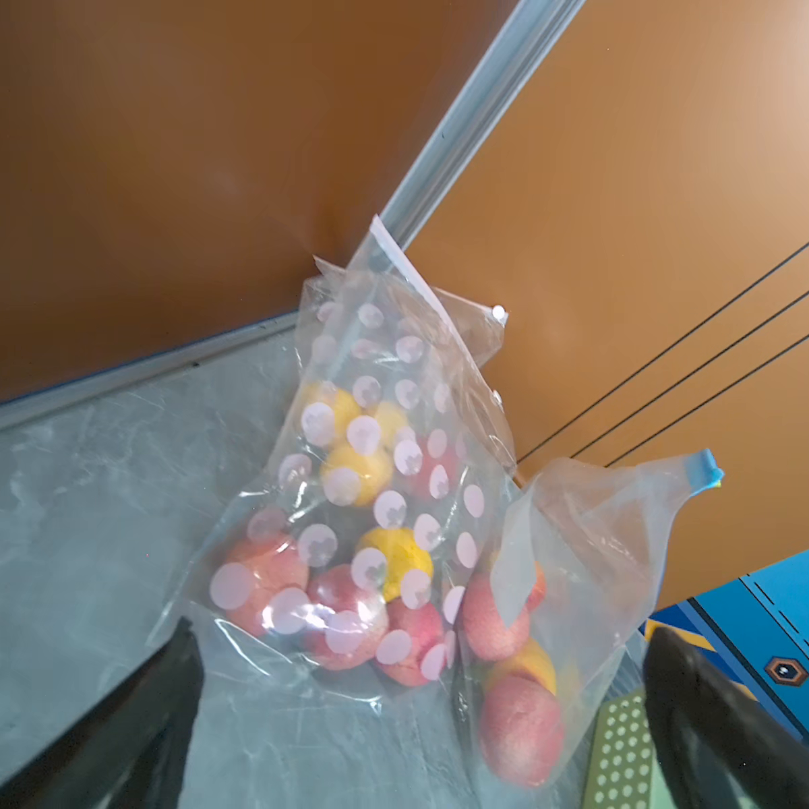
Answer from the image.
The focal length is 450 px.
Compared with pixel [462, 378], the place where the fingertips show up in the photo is lower.
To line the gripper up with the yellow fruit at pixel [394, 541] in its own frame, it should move 25 mm to the left and 150 mm down.
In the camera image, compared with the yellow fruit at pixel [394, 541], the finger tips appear lower.
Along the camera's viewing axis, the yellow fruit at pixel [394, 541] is 332 mm out.
